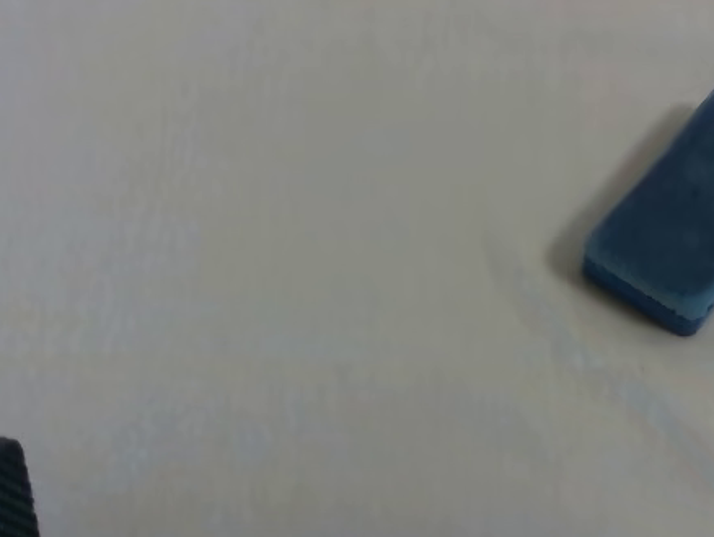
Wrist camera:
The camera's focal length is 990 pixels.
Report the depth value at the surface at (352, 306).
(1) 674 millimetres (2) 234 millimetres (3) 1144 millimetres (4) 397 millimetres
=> 4
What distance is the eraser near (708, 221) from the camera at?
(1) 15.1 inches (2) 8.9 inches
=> 1
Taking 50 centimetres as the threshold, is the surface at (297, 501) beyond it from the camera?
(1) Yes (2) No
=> 2
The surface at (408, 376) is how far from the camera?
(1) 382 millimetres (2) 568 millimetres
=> 1
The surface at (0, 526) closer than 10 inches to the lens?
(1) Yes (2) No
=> 1
